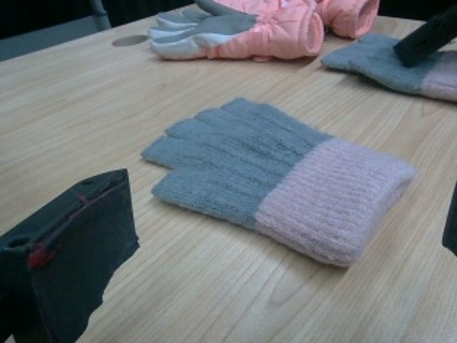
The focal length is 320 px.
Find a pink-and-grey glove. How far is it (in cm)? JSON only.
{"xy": [223, 32], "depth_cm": 33.6}
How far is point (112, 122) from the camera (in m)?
0.26
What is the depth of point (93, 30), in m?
1.45
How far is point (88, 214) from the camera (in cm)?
7.4
